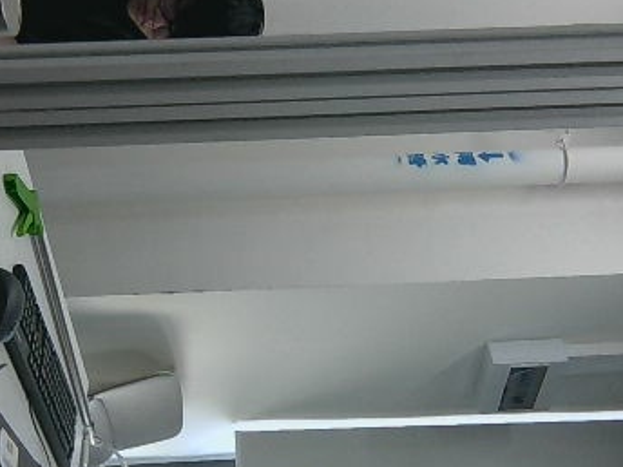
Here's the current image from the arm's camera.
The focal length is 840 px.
how far away is the point at (489, 337) from the camera in this shot 2.74 meters
How far is the point at (210, 243) located from the point at (136, 55)? 2.12 meters
Compared with the point at (40, 426), is the point at (594, 227) farther from the camera? Yep
